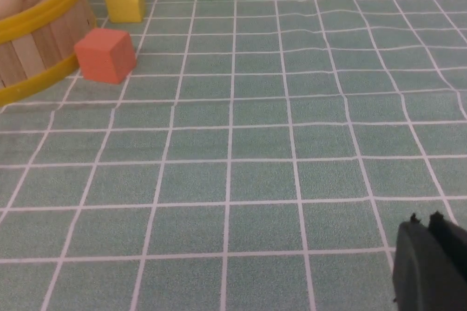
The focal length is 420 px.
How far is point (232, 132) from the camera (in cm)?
32.0
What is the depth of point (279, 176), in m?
0.283
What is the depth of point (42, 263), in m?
0.248
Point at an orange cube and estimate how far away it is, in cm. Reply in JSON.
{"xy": [106, 55], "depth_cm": 36.4}
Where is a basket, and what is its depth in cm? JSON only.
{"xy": [13, 54], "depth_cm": 34.8}
